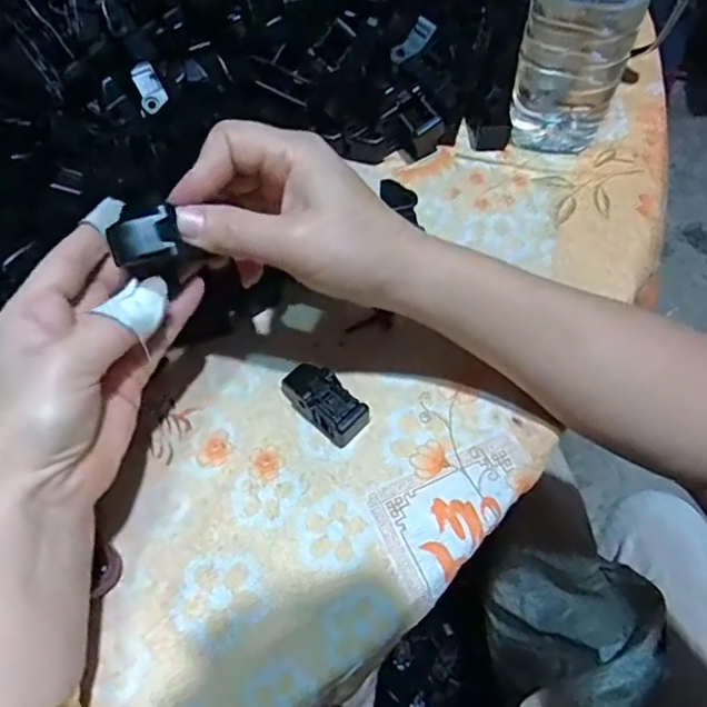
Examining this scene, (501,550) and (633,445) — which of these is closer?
(633,445)

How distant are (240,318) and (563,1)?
9.81 inches

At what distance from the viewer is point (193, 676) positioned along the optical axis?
0.28 metres

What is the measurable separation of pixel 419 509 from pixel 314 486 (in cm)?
5.4

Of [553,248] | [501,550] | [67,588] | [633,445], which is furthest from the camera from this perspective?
[501,550]

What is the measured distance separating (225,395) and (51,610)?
0.14 m

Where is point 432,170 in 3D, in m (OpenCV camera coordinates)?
(0.053, -0.122, 0.429)

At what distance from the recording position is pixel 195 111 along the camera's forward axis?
1.321 feet

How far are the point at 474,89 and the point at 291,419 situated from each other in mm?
254

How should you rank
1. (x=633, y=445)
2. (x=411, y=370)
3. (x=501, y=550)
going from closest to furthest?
(x=633, y=445) < (x=411, y=370) < (x=501, y=550)

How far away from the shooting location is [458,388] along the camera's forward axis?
13.71 inches

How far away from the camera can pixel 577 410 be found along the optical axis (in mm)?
316

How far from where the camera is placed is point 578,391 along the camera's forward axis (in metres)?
0.31

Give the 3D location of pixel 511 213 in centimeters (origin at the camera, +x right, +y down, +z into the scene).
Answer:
(10.0, -8.8, 40.6)

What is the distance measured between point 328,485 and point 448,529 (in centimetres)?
6.3

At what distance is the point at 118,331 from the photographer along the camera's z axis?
10.13 inches

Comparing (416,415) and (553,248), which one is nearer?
(416,415)

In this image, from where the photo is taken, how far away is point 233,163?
275 millimetres

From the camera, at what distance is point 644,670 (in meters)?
0.48

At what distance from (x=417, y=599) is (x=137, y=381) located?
0.533ft

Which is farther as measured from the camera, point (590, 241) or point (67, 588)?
point (590, 241)

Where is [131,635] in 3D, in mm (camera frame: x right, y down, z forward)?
(-101, 129, 293)

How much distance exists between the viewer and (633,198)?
41.2 centimetres
